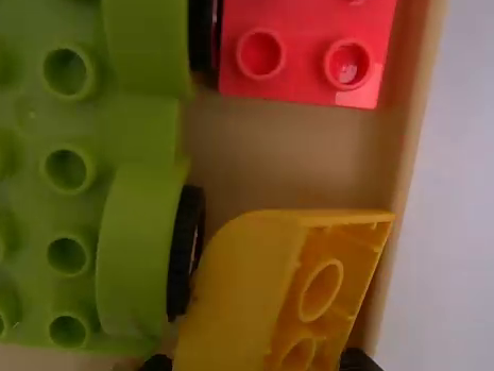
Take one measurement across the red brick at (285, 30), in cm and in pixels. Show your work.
Physical span ≈ 3.0 cm
Edge pixels: (222, 26), (389, 37)
Span in the image = √((389 − 222)² + (37 − 26)²) = 167 px
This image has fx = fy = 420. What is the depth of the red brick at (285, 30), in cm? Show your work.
Depth = focal length × physical span / span in the image = 420 × 3.0 / 167 = 7.5 cm
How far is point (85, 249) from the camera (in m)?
0.073
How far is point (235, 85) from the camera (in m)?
0.078
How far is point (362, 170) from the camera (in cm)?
9.4
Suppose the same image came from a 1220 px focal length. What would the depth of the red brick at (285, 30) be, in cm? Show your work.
Depth = focal length × physical span / span in the image = 1220 × 3.0 / 167 = 21.9 cm
